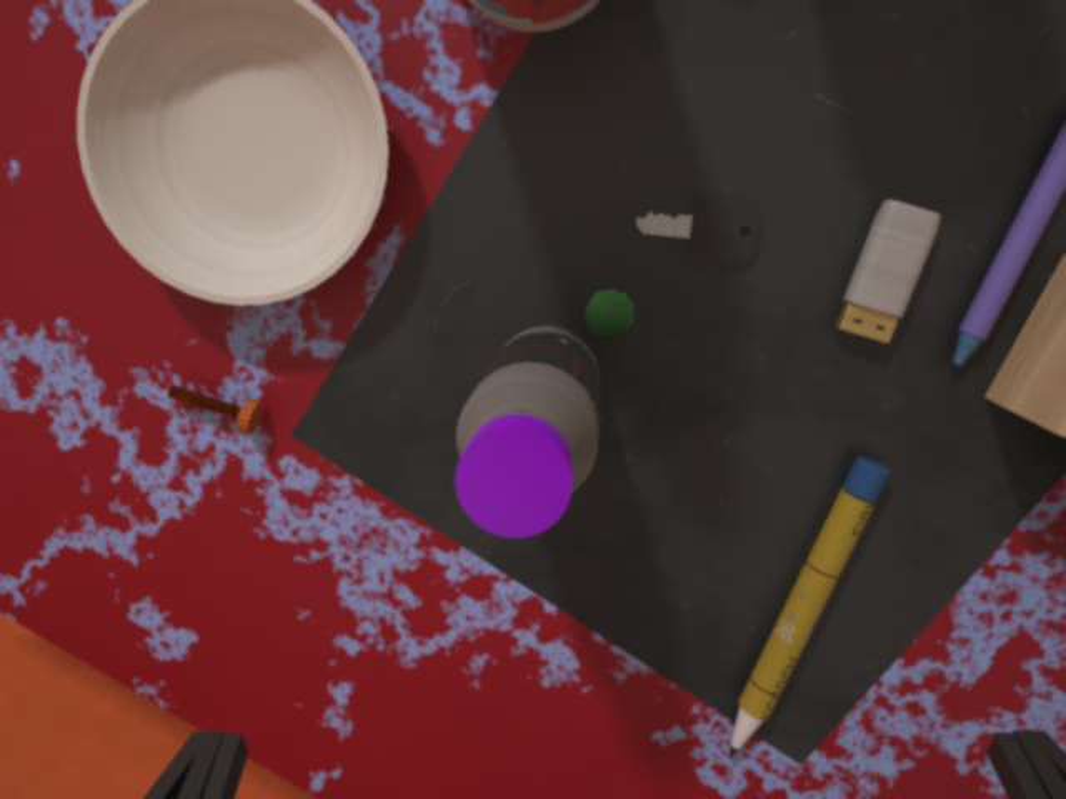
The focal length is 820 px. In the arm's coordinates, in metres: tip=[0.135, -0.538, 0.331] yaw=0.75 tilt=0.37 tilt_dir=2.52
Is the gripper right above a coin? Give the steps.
Coin: pixel (610, 313)
Spot straight below the gripper: (606, 368)
Gap right in the image ≈ 0.001 m
Gap up in the image ≈ 0.022 m
Image right, in the arm's axes = (cos(yaw), sin(yaw)) = (cos(0.75), sin(0.75)) = (0.732, 0.682)
Image up, in the arm's axes = (-sin(yaw), cos(yaw)) = (-0.682, 0.732)
Move = gap right · image right + gap up · image up = 0.001 · (0.732, 0.682) + 0.022 · (-0.682, 0.732) = (-0.014, 0.017) m
Goal = tip + move = (0.135, -0.538) + (-0.014, 0.017) = (0.121, -0.521) m
Length of the move = √((-0.014)² + 0.017²) = 0.022 m
Lined up (within 0.02 m)? 0.022 ≥ 0.02, so no
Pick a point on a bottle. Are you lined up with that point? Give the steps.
Bottle: pixel (528, 433)
Spot straight below the gripper: (606, 368)
Gap right in the image ≈ -0.021 m
Gap up in the image ≈ 0.008 m, ignoring height (the point only appears below the landing spot because of the viewpoint)
Image right, in the arm's axes = (cos(yaw), sin(yaw)) = (cos(0.75), sin(0.75)) = (0.732, 0.682)
Image up, in the arm's axes = (-sin(yaw), cos(yaw)) = (-0.682, 0.732)
Move = gap right · image right + gap up · image up = -0.021 · (0.732, 0.682) + 0.008 · (-0.682, 0.732) = (-0.021, -0.008) m
Goal = tip + move = (0.135, -0.538) + (-0.021, -0.008) = (0.114, -0.546) m
Length of the move = √((-0.021)² + (-0.008)²) = 0.022 m
Lined up (within 0.02 m)? 0.022 ≥ 0.02, so no
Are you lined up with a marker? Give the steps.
Marker: pixel (808, 596)
Spot straight below the gripper: (606, 368)
Gap right in the image ≈ 0.082 m
Gap up in the image ≈ -0.092 m
Image right, in the arm's axes = (cos(yaw), sin(yaw)) = (cos(0.75), sin(0.75)) = (0.732, 0.682)
Image up, in the arm's axes = (-sin(yaw), cos(yaw)) = (-0.682, 0.732)
Move = gap right · image right + gap up · image up = 0.082 · (0.732, 0.682) + (-0.092) · (-0.682, 0.732) = (0.123, -0.011) m
Goal = tip + move = (0.135, -0.538) + (0.123, -0.011) = (0.258, -0.549) m
Length of the move = √(0.123² + (-0.011)²) = 0.123 m
Lined up (within 0.02 m)? 0.123 ≥ 0.02, so no
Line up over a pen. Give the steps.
Pen: pixel (1013, 252)
Spot straight below the gripper: (606, 368)
Gap right in the image ≈ 0.147 m
Gap up in the image ≈ 0.046 m
Image right, in the arm's axes = (cos(yaw), sin(yaw)) = (cos(0.75), sin(0.75)) = (0.732, 0.682)
Image up, in the arm's axes = (-sin(yaw), cos(yaw)) = (-0.682, 0.732)
Move = gap right · image right + gap up · image up = 0.147 · (0.732, 0.682) + 0.046 · (-0.682, 0.732) = (0.076, 0.134) m
Goal = tip + move = (0.135, -0.538) + (0.076, 0.134) = (0.211, -0.404) m
Length of the move = √(0.076² + 0.134²) = 0.154 m
Lined up before the move (within 0.02 m)? 0.154 ≥ 0.02, so no
